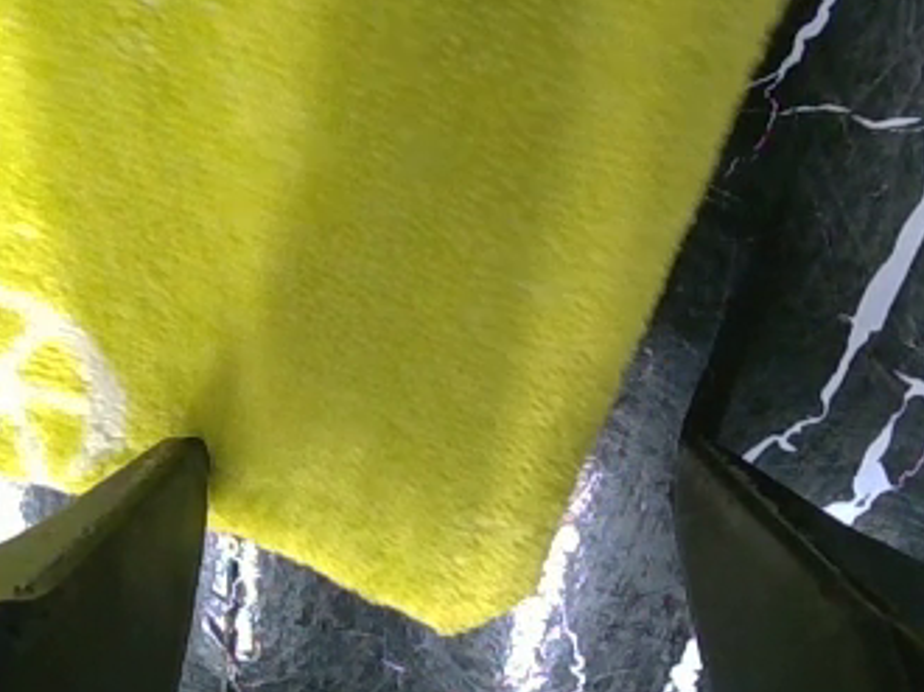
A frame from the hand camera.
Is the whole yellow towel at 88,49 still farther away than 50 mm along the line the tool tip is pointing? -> no
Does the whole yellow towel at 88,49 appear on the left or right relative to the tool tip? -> left
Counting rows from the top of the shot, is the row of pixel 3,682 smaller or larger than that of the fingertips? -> larger
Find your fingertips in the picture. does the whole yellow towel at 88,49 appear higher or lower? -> higher
